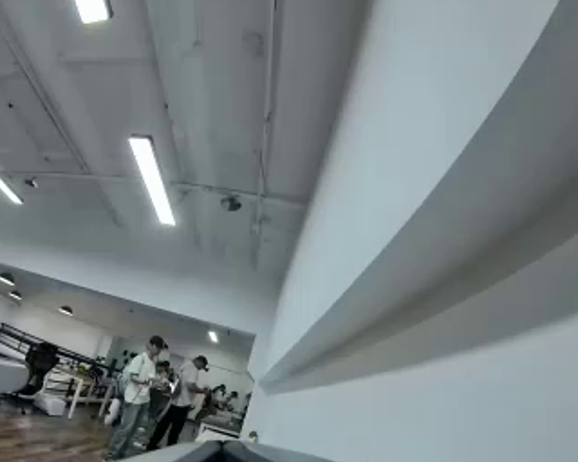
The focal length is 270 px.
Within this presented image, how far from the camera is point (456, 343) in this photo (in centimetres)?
44.2

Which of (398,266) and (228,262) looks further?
(228,262)

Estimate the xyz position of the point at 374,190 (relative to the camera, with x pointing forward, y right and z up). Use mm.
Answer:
(675, 202, 99)

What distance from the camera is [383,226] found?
0.541 m

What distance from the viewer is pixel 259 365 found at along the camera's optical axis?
3272mm

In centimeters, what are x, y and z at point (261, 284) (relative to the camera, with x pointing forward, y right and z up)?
(396.1, -39.9, -76.9)

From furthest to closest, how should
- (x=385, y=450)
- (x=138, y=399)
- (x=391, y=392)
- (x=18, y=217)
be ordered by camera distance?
(x=18, y=217) → (x=138, y=399) → (x=391, y=392) → (x=385, y=450)

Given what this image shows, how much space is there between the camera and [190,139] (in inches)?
97.59

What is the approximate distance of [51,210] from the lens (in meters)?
3.773

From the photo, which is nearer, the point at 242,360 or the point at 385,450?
the point at 385,450

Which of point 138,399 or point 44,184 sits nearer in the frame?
point 138,399

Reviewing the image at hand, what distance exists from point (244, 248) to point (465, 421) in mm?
3517

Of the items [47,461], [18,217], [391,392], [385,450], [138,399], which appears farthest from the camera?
[18,217]

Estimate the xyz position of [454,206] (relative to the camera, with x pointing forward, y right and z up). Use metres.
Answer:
(0.392, 0.238, 0.044)

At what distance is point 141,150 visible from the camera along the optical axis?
85.90 inches

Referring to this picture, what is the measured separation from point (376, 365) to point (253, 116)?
2071 millimetres

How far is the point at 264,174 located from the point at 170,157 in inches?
38.60

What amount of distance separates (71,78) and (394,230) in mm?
2933

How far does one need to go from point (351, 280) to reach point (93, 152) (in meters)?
3.240

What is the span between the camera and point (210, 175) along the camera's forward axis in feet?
9.106

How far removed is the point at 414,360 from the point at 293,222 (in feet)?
8.455

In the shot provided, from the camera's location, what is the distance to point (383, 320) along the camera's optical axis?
2.482 ft

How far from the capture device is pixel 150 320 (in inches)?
167.91
